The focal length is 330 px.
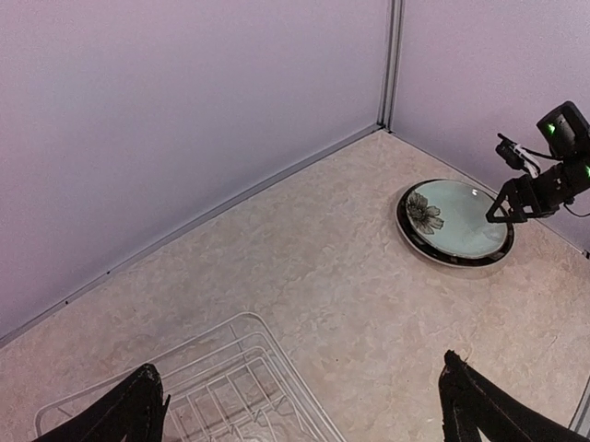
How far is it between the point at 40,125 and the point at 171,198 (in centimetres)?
27.9

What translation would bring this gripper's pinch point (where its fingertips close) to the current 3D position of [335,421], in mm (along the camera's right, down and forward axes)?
(47, 199, 259)

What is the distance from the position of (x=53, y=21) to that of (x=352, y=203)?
0.589m

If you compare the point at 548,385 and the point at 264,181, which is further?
the point at 264,181

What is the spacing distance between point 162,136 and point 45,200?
219 mm

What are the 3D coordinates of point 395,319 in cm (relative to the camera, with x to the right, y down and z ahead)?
(14.6, 14.4, 45.2)

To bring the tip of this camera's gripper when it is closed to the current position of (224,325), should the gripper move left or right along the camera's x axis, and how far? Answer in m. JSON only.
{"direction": "left", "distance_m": 0.107}

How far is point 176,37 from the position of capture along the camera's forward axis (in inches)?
16.10

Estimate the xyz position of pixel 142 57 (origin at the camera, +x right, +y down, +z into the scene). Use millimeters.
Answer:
(-222, -237, 393)

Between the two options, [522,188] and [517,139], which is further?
[517,139]

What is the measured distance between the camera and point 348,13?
58.9 centimetres

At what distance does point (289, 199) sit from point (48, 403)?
576 mm

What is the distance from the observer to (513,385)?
1.159ft

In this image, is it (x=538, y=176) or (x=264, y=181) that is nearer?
(x=538, y=176)

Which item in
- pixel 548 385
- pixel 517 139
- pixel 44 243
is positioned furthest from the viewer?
pixel 517 139

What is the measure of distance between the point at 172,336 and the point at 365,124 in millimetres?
706

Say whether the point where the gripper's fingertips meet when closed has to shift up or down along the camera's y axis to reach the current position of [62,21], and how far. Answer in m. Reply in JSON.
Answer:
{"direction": "up", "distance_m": 0.306}

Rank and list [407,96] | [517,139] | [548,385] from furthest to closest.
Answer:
1. [407,96]
2. [517,139]
3. [548,385]

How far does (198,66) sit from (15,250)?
1.402 ft

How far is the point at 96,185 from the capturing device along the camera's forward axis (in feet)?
1.486

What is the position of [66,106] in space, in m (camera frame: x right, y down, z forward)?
(-0.318, -0.160, 0.354)

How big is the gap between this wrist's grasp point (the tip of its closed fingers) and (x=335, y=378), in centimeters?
34.2

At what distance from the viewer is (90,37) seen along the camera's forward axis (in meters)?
0.324

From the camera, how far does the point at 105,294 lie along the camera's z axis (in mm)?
491

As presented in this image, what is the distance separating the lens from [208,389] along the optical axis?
0.384 m

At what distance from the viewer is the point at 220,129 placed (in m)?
0.564

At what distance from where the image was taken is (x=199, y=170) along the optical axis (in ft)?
1.909
